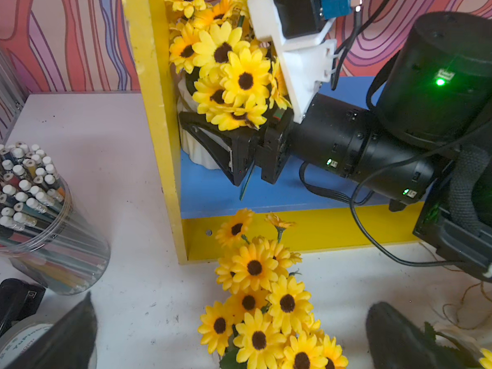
(1) What would it take, sideways and vertically, for the arm to point at the black stapler at (0, 328)? Roughly is fine. Reply in plain English.
Solution: Roughly 25 centimeters to the left and 20 centimeters down.
(2) What advance is still needed to bring the fingertips level with the black stapler at (0, 328)? Roughly is fine. Reply in plain English.
Solution: 13 centimeters or so.
